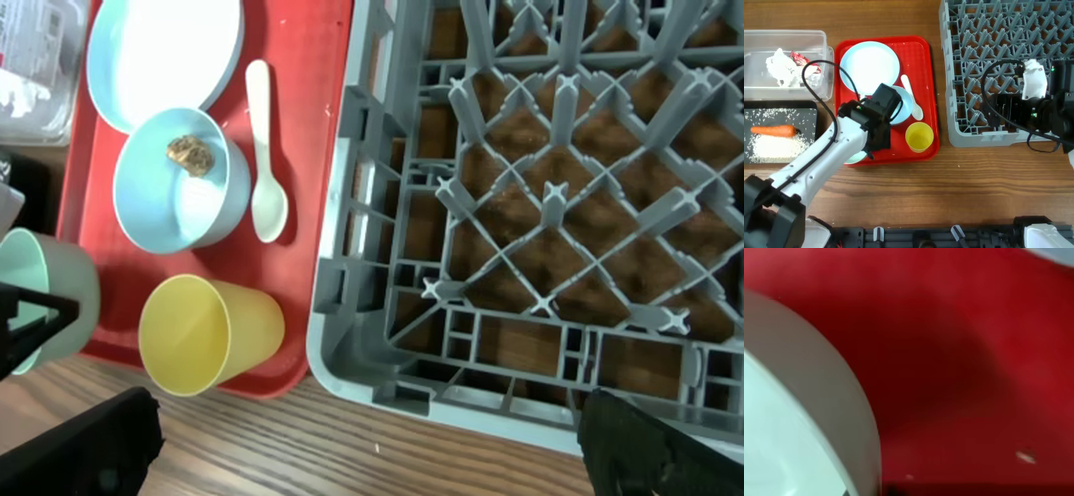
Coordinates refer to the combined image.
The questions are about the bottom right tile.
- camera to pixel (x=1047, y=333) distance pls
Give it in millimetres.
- Approximately 151 millimetres
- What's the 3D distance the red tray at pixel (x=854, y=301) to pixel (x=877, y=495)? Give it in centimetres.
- Approximately 8.2 centimetres
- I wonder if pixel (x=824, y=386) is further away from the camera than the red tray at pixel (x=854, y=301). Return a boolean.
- False
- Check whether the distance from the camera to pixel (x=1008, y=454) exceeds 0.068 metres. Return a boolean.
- True
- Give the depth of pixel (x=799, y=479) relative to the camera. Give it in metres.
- Approximately 0.131 metres
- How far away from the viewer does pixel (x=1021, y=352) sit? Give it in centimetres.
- Approximately 15.4 centimetres
